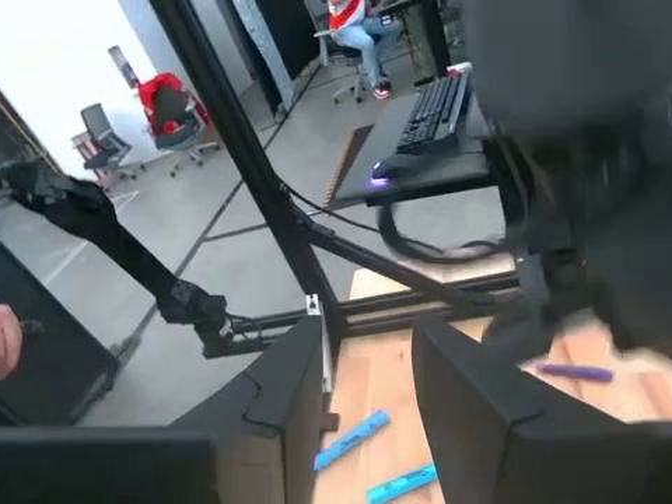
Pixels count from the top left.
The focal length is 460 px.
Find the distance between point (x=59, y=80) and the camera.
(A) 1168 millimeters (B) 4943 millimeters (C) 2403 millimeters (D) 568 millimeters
(B)
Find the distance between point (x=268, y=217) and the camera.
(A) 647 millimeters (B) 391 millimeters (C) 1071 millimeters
(A)
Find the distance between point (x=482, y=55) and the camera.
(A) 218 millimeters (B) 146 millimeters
(B)
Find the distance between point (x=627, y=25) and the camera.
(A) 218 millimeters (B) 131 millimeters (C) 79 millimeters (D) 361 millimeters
(B)
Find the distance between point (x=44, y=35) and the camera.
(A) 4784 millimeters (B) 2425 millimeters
(A)
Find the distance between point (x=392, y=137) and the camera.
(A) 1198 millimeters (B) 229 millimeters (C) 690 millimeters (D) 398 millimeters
(A)
